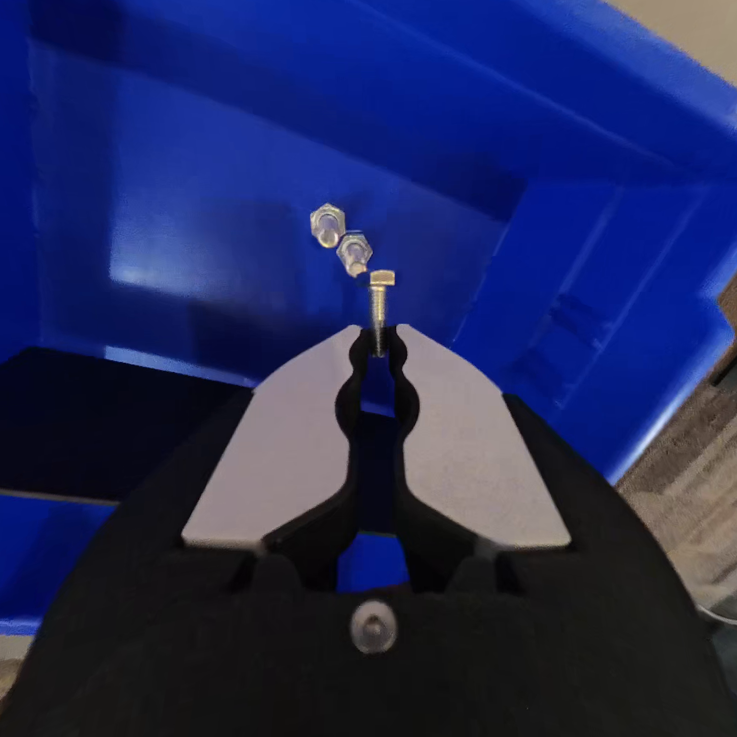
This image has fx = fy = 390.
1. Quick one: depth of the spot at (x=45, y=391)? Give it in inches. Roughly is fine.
Roughly 6 inches
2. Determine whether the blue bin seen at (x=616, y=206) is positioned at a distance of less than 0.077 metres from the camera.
Nope
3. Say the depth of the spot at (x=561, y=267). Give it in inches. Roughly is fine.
Roughly 5 inches
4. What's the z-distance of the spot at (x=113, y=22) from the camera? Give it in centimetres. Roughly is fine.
Roughly 12 centimetres
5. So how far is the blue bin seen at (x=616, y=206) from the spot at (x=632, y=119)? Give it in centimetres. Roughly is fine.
Roughly 4 centimetres
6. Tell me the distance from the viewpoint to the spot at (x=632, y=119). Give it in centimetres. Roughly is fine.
Roughly 8 centimetres
